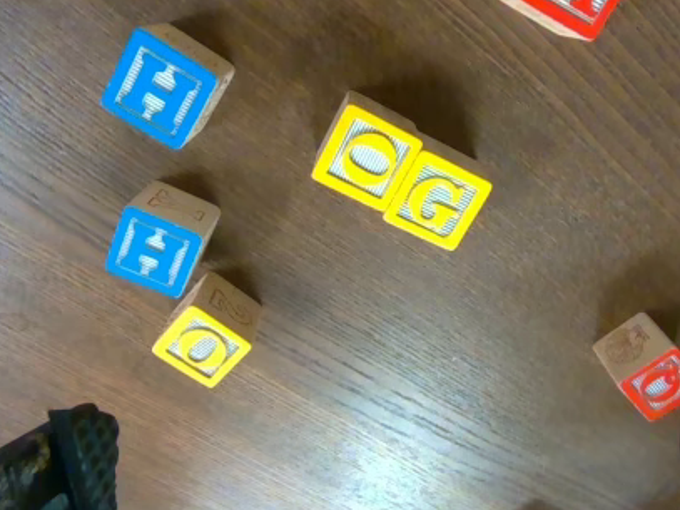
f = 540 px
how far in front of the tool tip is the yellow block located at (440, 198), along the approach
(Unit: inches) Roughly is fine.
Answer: Around 5 in forward.
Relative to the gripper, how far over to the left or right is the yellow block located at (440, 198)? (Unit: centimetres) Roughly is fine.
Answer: Should be 2 cm to the right.
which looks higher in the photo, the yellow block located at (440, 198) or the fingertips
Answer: In the photo, the yellow block located at (440, 198) appears higher than the fingertips.
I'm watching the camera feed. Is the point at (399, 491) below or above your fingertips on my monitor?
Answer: In the frame, the point at (399, 491) is below the fingertips.
